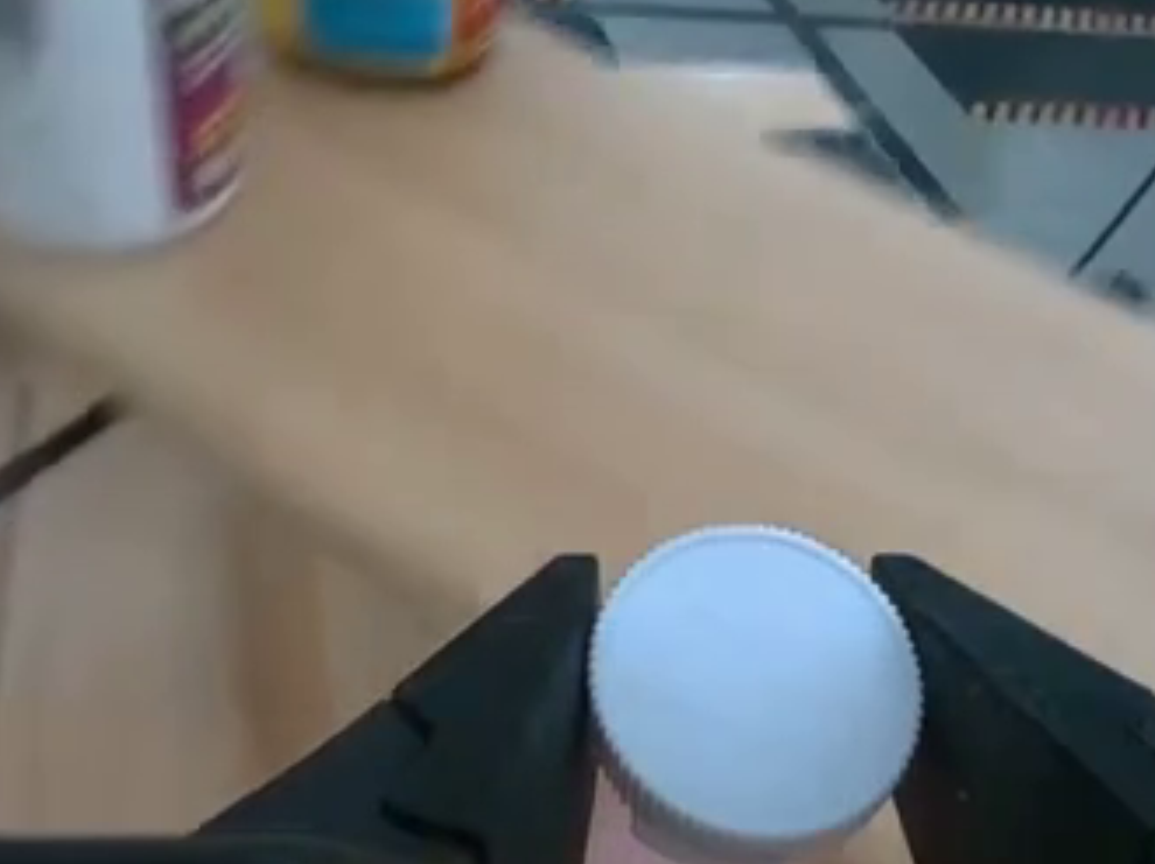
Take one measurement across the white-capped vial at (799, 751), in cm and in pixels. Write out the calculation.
Real size: about 2.4 cm
Opposite edges: (598, 748), (910, 753)
Size in the image = sqrt((910 - 598)^2 + (753 - 748)^2) = 312 px
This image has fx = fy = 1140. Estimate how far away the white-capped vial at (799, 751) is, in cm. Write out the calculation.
Distance from the camera = focal length * real size / size in the image = 1140 * 2.4 / 312 = 8.8 cm
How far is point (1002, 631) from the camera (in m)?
0.087
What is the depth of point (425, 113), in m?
0.322
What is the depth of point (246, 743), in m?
0.333
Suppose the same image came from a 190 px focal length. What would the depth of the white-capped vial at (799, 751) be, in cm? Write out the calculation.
Distance from the camera = focal length * real size / size in the image = 190 * 2.4 / 312 = 1.5 cm
